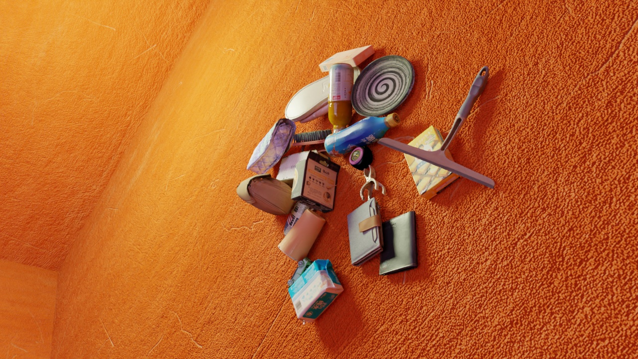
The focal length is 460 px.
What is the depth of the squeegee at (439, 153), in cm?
93.0
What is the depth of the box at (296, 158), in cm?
129.8
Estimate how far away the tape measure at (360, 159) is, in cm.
112.9
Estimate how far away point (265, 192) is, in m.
1.228
